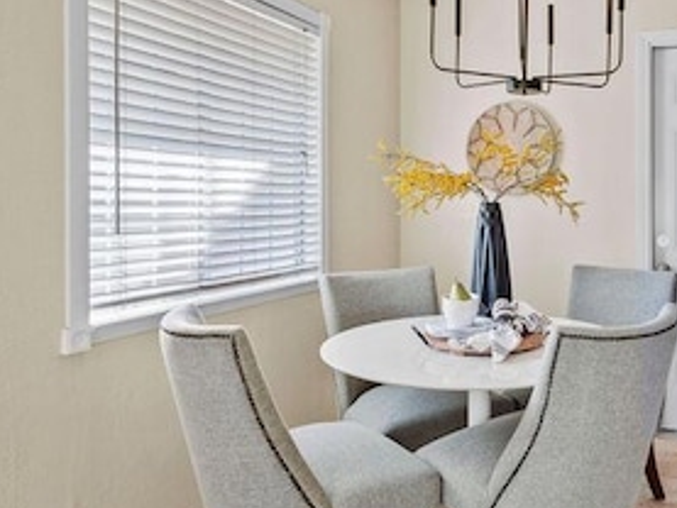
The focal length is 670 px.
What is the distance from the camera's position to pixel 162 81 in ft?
7.81

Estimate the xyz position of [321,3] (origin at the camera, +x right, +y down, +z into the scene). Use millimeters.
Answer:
(-55, -1172, 3177)

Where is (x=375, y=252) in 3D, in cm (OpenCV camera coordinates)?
(23, -1, 373)

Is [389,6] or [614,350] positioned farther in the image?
[389,6]

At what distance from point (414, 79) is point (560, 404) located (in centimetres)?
270

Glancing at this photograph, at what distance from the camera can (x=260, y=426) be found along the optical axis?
164 centimetres

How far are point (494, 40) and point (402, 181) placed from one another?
1.76 meters

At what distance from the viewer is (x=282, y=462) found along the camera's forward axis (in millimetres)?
1661

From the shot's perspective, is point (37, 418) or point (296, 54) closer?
point (37, 418)

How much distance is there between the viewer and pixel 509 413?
7.90ft

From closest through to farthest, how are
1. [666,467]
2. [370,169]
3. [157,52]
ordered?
[157,52] → [666,467] → [370,169]

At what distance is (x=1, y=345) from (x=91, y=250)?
1.26 ft

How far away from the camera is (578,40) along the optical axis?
3.47 m

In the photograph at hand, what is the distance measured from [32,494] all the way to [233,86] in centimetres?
155

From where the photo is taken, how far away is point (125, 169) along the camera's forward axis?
226cm

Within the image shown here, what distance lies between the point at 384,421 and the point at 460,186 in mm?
863

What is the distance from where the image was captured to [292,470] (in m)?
1.67

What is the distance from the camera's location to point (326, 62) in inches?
127

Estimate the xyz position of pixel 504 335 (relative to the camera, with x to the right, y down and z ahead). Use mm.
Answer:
(522, 250, 2022)

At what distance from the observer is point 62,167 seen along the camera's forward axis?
6.67 feet

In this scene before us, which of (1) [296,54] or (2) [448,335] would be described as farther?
(1) [296,54]

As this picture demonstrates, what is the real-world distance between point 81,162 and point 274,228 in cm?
104

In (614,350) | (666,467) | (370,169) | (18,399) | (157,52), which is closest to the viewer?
(614,350)
